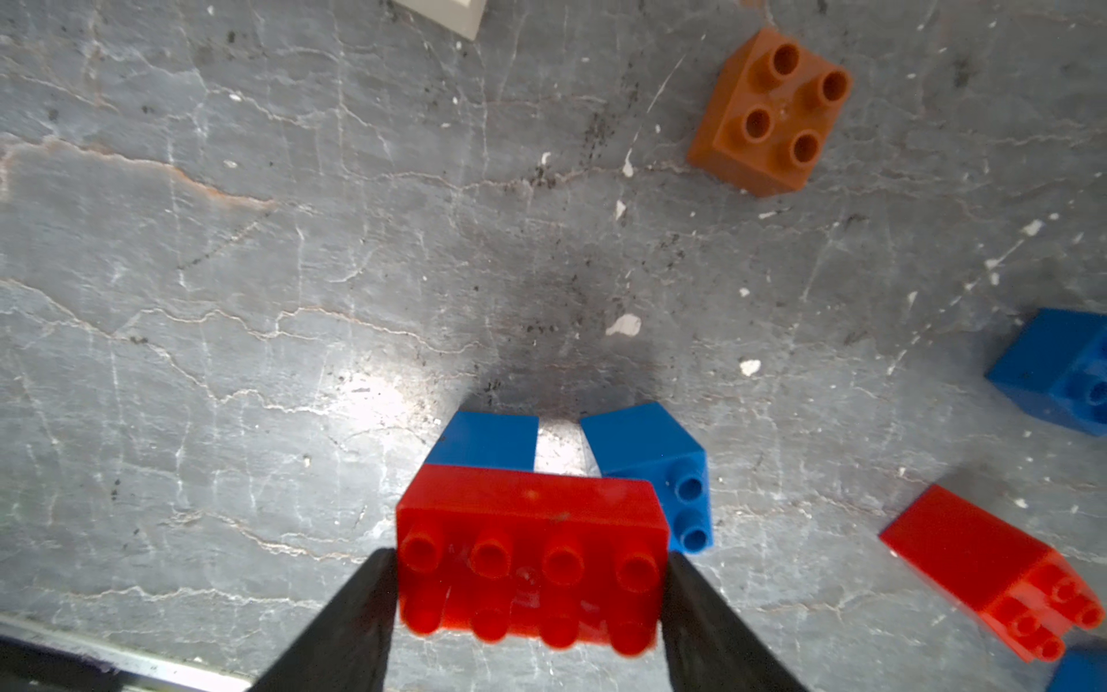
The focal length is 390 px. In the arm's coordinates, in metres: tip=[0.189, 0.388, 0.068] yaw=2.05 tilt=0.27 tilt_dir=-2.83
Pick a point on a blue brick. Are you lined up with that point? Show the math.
Blue brick: at (489, 440)
Going straight down, the gripper lands at: (535, 568)
Offset right in the picture ~ -0.015 m
Offset up in the picture ~ 0.015 m
Picture right, in the arm's axes = (cos(yaw), sin(yaw)) = (cos(2.05), sin(2.05)) = (-0.461, 0.887)
Picture up, in the arm's axes = (-sin(yaw), cos(yaw)) = (-0.887, -0.461)
Move = offset right * picture right + offset up * picture up = -0.015 * (-0.461, 0.887) + 0.015 * (-0.887, -0.461) = (-0.006, -0.020) m
New position = tip + move = (0.189, 0.388) + (-0.006, -0.020) = (0.183, 0.368) m
Length of the move = sqrt((-0.006)**2 + (-0.020)**2) = 0.021 m
Lined up (within 0.02 m)? 0.021 >= 0.02, so no
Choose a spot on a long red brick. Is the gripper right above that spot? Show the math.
Long red brick: at (530, 518)
Going straight down, the gripper lands at: (535, 568)
Offset right in the picture ~ -0.002 m
Offset up in the picture ~ 0.018 m
Picture right, in the arm's axes = (cos(yaw), sin(yaw)) = (cos(2.05), sin(2.05)) = (-0.461, 0.887)
Picture up, in the arm's axes = (-sin(yaw), cos(yaw)) = (-0.887, -0.461)
Move = offset right * picture right + offset up * picture up = -0.002 * (-0.461, 0.887) + 0.018 * (-0.887, -0.461) = (-0.015, -0.010) m
New position = tip + move = (0.189, 0.388) + (-0.015, -0.010) = (0.174, 0.378) m
Length of the move = sqrt((-0.015)**2 + (-0.010)**2) = 0.018 m
Lined up (within 0.02 m)? 0.018 < 0.02, so yes
